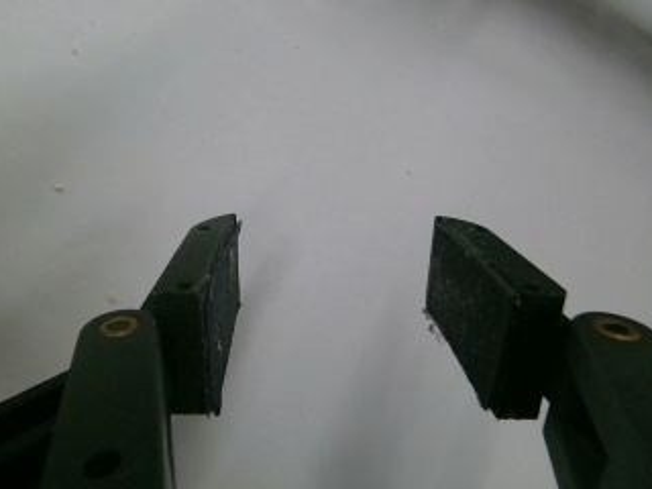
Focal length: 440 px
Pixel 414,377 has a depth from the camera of 15.9 cm.
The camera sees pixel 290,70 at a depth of 19.5 cm.
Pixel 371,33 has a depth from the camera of 22.6 cm.
